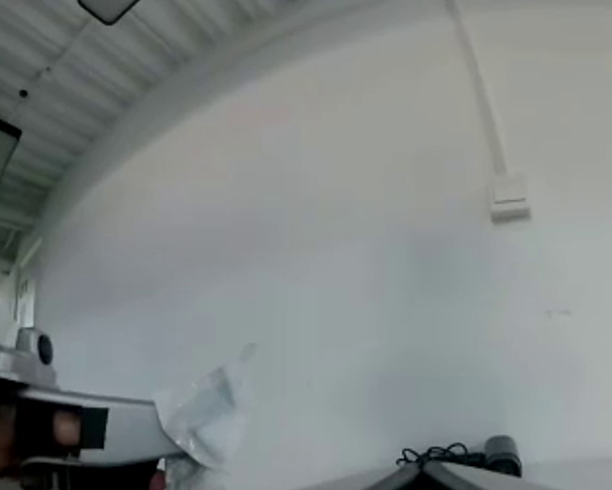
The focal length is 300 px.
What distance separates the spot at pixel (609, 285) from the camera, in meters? Around 0.382 m
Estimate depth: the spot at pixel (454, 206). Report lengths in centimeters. Around 61.2 cm
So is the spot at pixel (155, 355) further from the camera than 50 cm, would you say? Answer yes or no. Yes
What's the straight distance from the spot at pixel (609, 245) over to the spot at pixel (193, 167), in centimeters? Around 131.4 cm
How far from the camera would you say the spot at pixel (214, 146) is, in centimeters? Around 114.7 cm
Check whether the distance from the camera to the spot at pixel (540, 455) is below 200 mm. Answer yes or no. No
